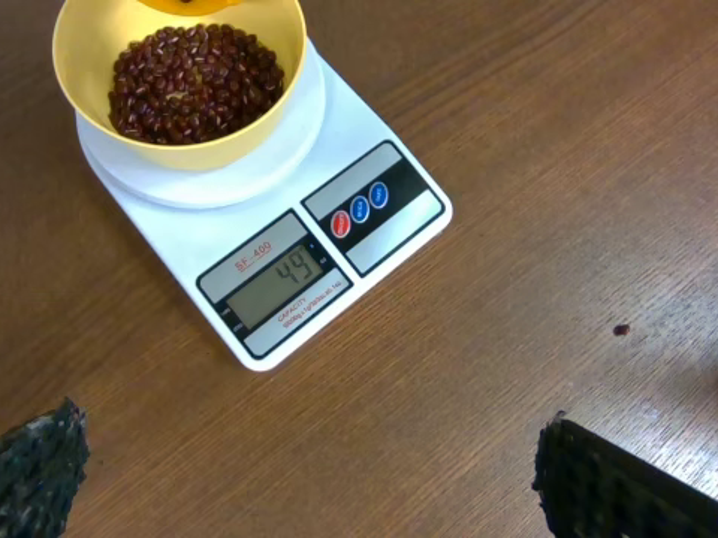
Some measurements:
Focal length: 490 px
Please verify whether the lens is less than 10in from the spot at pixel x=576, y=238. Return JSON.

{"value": false}

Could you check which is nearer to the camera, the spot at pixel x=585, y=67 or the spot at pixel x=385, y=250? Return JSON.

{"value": "spot at pixel x=385, y=250"}

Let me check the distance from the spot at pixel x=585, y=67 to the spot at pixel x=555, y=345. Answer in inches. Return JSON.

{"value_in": 7.9}

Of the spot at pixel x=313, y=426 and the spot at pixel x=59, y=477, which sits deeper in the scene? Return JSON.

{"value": "spot at pixel x=313, y=426"}

